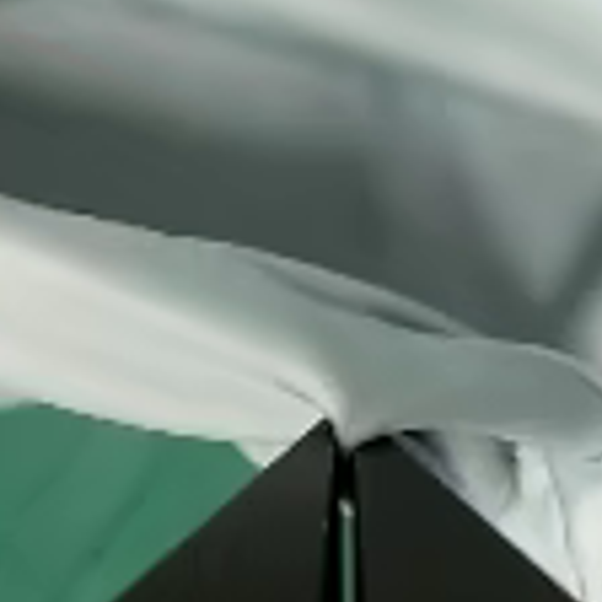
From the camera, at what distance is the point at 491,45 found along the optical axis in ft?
0.78

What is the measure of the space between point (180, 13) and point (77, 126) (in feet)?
0.12

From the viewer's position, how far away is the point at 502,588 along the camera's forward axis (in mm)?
115

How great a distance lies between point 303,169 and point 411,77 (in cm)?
3.0

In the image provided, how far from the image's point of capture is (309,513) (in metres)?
0.14

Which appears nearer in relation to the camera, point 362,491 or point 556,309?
point 362,491

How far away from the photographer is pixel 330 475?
14.7 cm

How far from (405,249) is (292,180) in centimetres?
2.8

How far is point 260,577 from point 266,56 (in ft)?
0.50

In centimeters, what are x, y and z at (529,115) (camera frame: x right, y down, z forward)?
(4.5, -3.6, 24.1)

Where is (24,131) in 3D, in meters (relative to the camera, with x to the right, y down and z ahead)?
(-0.062, -0.038, 0.273)

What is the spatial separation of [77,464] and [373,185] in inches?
4.20

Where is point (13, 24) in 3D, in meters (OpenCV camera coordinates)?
(-0.062, -0.060, 0.264)

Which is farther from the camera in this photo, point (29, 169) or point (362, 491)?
point (29, 169)

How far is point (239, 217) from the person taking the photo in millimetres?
266

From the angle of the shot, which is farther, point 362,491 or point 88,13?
point 88,13

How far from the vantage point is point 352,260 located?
0.857 feet

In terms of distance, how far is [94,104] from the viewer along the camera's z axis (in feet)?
0.87

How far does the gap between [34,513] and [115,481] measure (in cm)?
2.7

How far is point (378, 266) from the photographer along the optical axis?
0.26m

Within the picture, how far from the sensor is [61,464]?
30.5 centimetres
